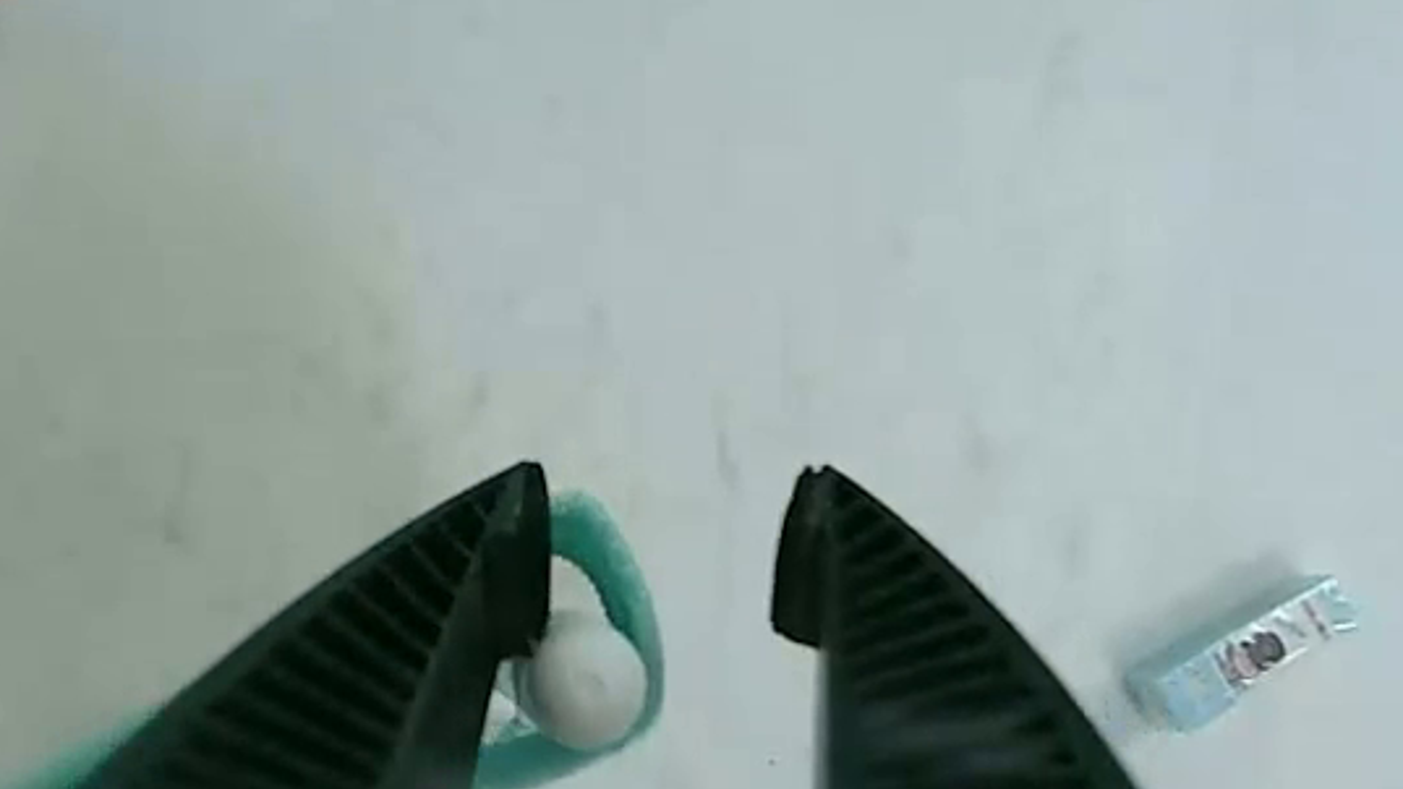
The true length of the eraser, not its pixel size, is 2.7 inches.
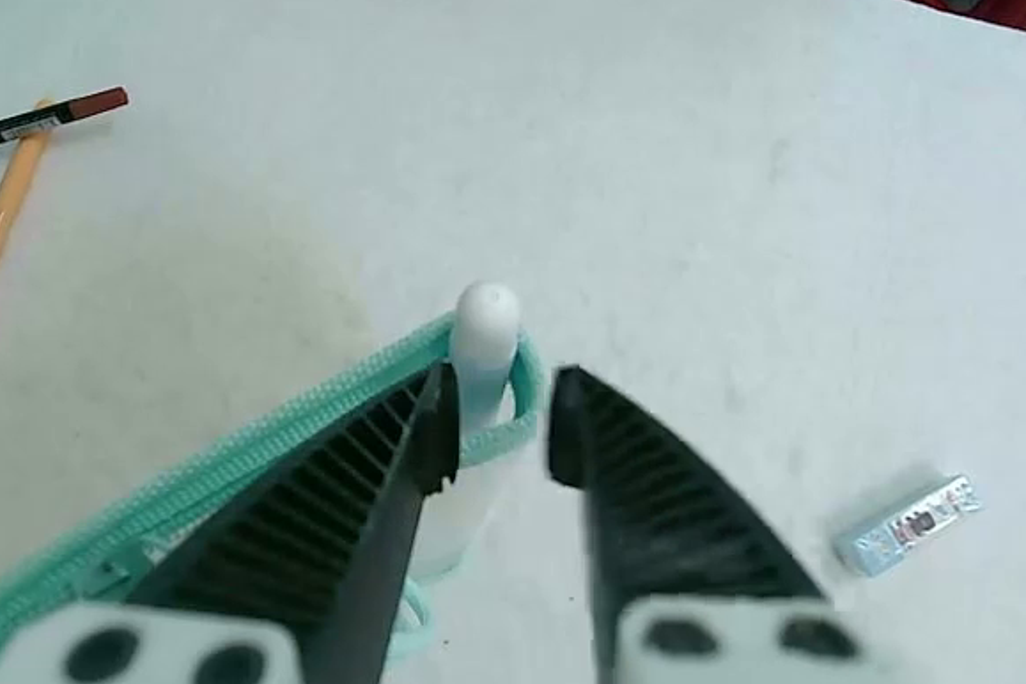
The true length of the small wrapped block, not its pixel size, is 2.6 inches.
